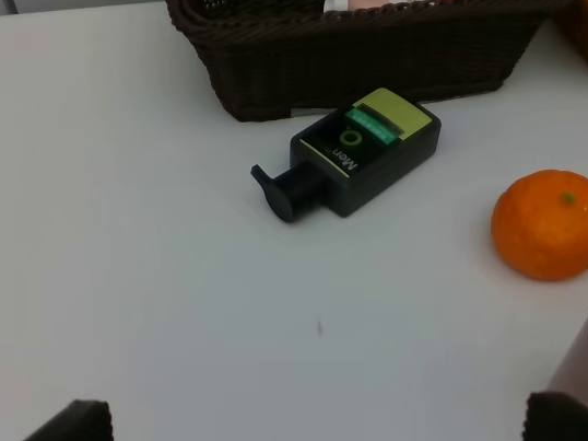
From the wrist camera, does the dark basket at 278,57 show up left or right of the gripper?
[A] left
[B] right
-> [A]
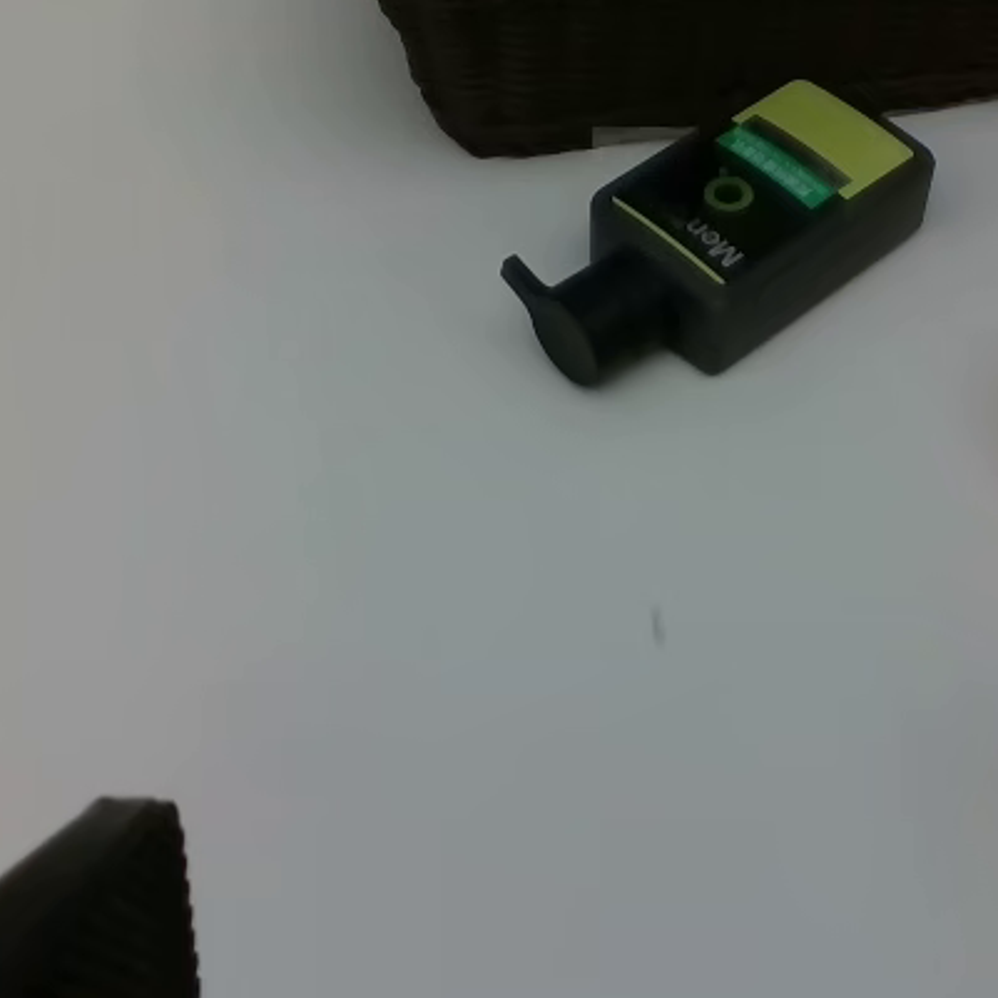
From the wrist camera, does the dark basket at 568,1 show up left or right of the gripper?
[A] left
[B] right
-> [A]
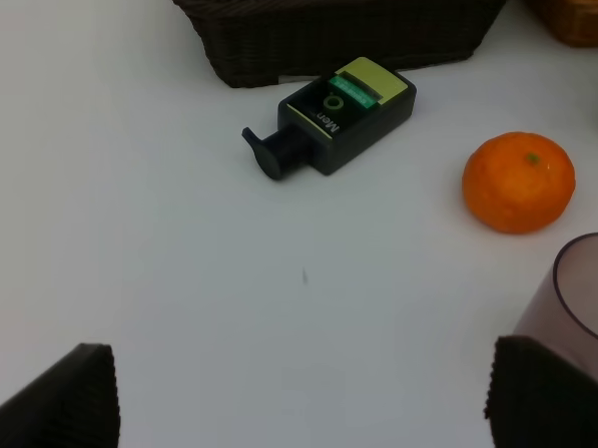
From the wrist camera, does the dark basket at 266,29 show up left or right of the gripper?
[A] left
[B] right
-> [A]
